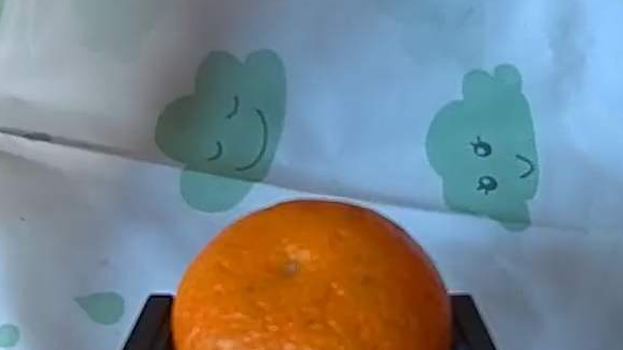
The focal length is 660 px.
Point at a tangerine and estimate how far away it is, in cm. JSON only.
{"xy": [312, 320], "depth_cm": 9.3}
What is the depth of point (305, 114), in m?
0.235
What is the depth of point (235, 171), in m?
0.226
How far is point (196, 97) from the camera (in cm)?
23.5
